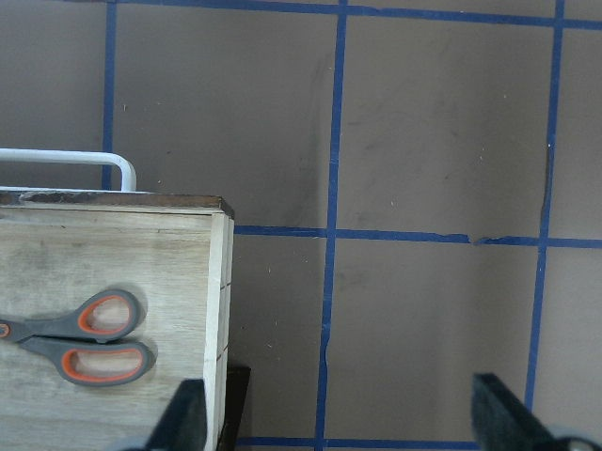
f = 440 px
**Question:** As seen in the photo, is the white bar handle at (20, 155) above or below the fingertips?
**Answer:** above

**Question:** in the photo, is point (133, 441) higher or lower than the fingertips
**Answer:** lower

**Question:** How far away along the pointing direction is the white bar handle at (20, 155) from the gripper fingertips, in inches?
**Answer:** approximately 7.1in

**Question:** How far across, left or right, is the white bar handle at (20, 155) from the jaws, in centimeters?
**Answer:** left: 23.0cm

